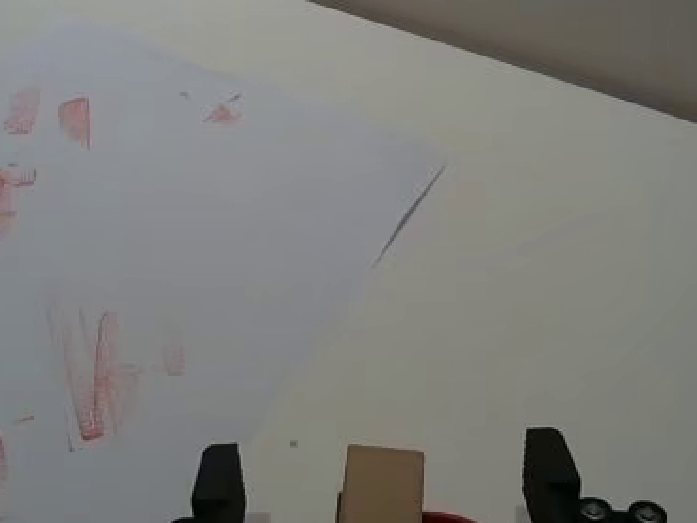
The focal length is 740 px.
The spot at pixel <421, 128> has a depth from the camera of 31 centimetres.
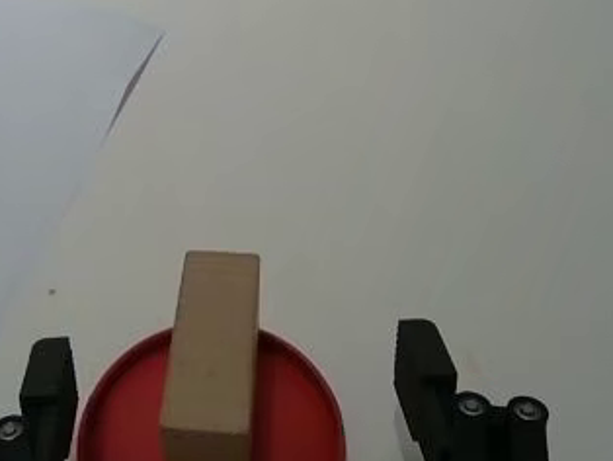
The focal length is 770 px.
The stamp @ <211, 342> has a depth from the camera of 17 centimetres.
